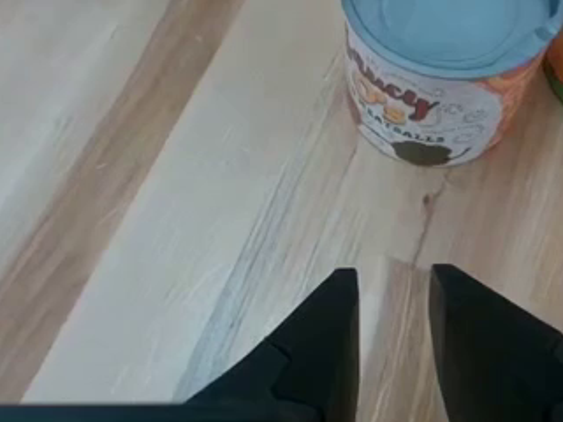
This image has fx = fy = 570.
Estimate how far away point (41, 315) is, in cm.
18.7
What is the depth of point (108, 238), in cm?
19.6
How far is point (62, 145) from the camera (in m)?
0.21
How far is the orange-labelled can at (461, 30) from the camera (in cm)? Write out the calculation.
True span ~ 5.7 cm
Edge pixels: (345, 30), (558, 30)
Span in pixels = 558 - 345 = 213 px
Distance from the camera = focal length * true span / span in pixels = 570 * 5.7 / 213 = 15.3 cm
